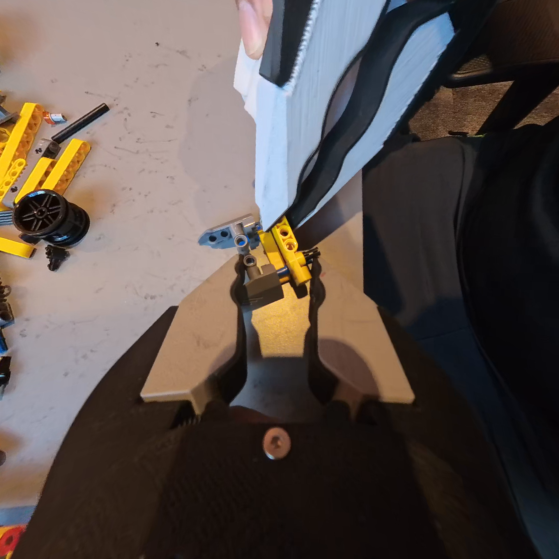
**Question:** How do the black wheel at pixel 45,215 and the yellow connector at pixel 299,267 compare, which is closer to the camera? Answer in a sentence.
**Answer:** Between the black wheel at pixel 45,215 and the yellow connector at pixel 299,267, the one more in the foreground is the yellow connector.

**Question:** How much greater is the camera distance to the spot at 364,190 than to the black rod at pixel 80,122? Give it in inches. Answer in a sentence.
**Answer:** The camera's distance to the spot at 364,190 is greater than its distance to the black rod at pixel 80,122 by 4.5 inches.

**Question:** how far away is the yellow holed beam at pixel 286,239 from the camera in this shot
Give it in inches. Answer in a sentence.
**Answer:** Relative to the camera, the yellow holed beam at pixel 286,239 sits at a depth of 5.0 inches.

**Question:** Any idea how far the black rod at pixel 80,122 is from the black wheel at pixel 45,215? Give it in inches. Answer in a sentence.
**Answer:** The distance of the black rod at pixel 80,122 from the black wheel at pixel 45,215 is about 3.3 inches.

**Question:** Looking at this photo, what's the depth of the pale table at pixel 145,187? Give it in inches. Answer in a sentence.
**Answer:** The distance between the lens and the pale table at pixel 145,187 is 6.6 inches.

